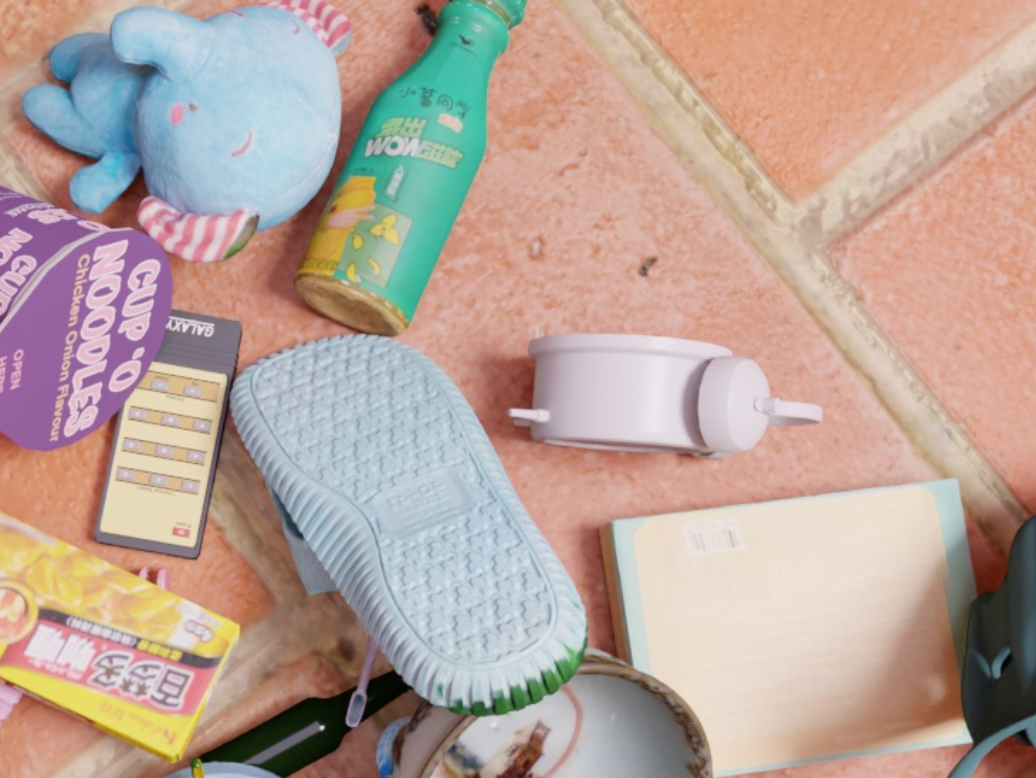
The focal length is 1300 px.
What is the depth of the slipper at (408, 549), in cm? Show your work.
Edge pixels: (307, 342), (521, 709)
True size across the line of sight ≈ 21.0 cm
Apparent size = √((521 - 307)² + (709 - 342)²) = 425 px
Distance = focal length × true size / apparent size = 1300 × 21.0 / 425 = 64.2 cm
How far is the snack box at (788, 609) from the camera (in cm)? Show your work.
Edge pixels: (614, 638), (975, 593)
True size across the line of sight ≈ 19.7 cm
Apparent size = √((975 - 614)² + (638 - 593)²) = 364 px
Distance = focal length × true size / apparent size = 1300 × 19.7 / 364 = 70.4 cm
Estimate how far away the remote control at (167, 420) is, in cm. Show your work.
Edge pixels: (191, 312), (145, 551)
True size across the line of sight ≈ 13.2 cm
Apparent size = √((191 - 145)² + (551 - 312)²) = 243 px
Distance = focal length × true size / apparent size = 1300 × 13.2 / 243 = 70.6 cm
